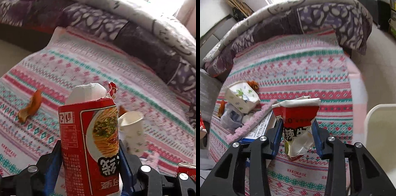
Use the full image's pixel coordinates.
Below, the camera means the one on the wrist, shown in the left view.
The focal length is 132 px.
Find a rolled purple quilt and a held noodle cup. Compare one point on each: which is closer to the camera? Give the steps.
Rolled purple quilt: pixel (134, 25), depth ≈ 44.9 cm
Held noodle cup: pixel (92, 147), depth ≈ 8.9 cm
Depths: 8.9 < 44.9
Closer to the camera: held noodle cup
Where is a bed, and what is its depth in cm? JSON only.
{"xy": [92, 59], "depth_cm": 38.7}
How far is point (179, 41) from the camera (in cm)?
40.9
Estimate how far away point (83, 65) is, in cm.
36.4
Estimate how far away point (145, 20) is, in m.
0.422
